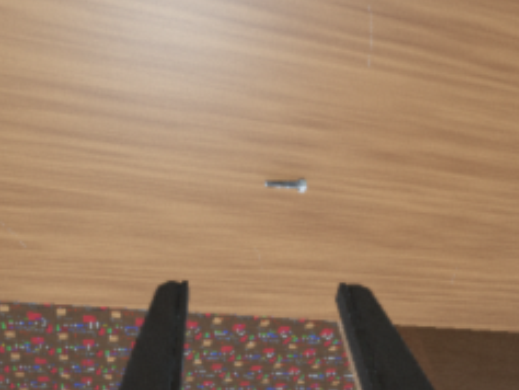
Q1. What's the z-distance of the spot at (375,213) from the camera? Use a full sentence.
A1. The distance from the camera to the spot at (375,213) comes out to 272 millimeters.

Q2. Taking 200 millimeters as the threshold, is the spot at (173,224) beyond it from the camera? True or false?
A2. true

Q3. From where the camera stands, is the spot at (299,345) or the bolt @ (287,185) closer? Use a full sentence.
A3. Comparing the spot at (299,345) and the bolt @ (287,185), the smaller distance from the camera belongs to the bolt @ (287,185).

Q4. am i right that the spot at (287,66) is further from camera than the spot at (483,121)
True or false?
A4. false

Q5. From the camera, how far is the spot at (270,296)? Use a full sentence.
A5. Relative to the camera, the spot at (270,296) sits at a depth of 327 millimeters.

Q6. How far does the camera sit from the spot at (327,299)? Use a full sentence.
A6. The distance between the lens and the spot at (327,299) is 340 millimeters.

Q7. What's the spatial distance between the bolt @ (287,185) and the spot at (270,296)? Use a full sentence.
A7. The spot at (270,296) lies at a distance from the bolt @ (287,185) of about 123 millimeters.

